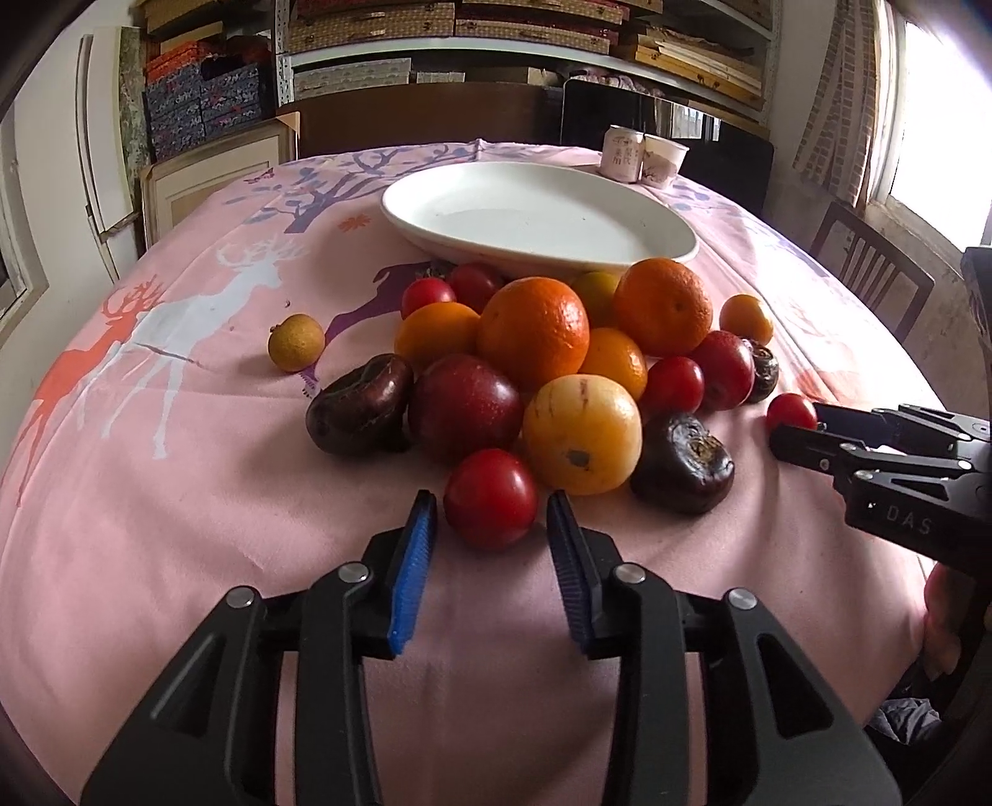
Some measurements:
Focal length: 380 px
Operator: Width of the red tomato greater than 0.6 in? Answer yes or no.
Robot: Yes
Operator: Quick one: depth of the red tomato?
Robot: The distance between the lens and the red tomato is 4.3 in.
